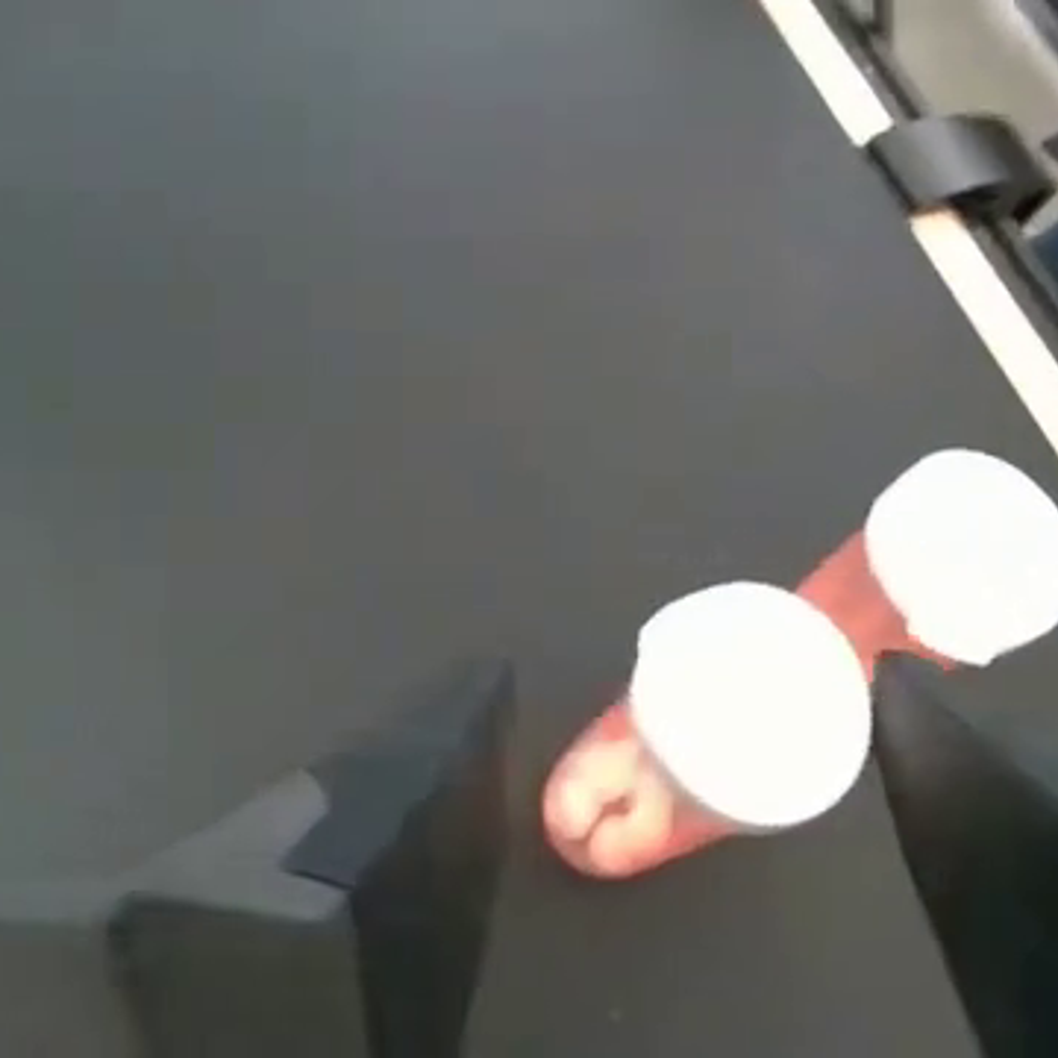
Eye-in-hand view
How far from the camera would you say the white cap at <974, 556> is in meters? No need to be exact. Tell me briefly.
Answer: Roughly 0.12 m from the viewpoint.
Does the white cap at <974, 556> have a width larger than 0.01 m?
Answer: yes
